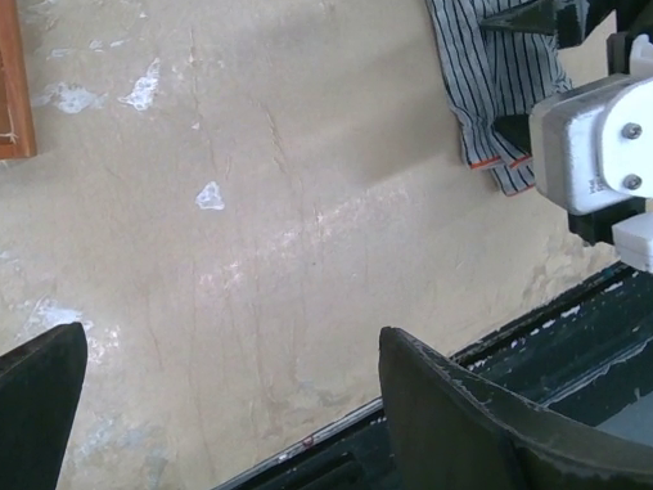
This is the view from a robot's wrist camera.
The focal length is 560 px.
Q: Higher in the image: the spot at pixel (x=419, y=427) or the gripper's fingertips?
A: the gripper's fingertips
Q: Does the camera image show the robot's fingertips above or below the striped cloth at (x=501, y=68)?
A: below
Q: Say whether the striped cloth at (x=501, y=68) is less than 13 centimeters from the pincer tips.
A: no
